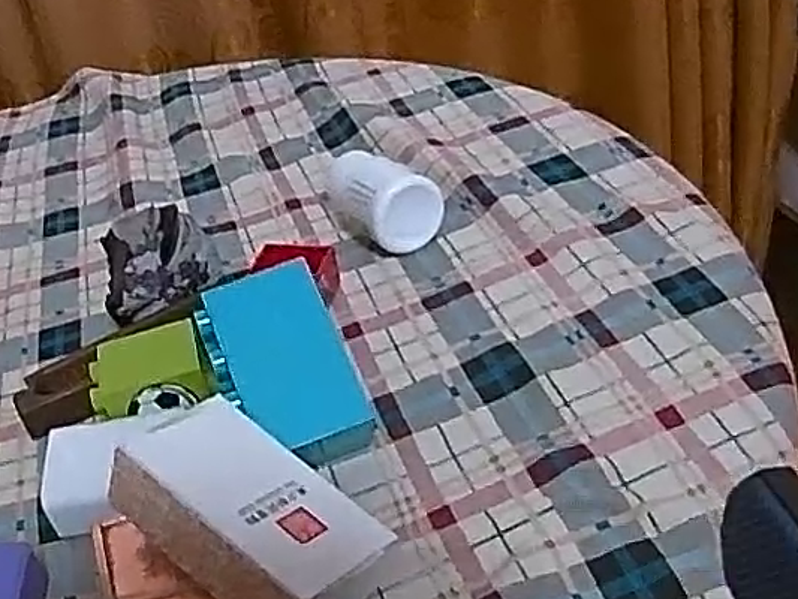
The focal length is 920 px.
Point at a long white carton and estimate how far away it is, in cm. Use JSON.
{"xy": [249, 524], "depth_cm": 24.0}
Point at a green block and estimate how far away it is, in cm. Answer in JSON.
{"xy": [156, 375], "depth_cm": 31.8}
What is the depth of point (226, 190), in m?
0.482
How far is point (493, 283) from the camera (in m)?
0.368
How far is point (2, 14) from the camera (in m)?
0.729
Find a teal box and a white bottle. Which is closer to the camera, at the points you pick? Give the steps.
Teal box: pixel (286, 360), depth ≈ 29.6 cm
White bottle: pixel (388, 198), depth ≈ 38.8 cm
Comparison: 29.6 < 38.8
Answer: teal box
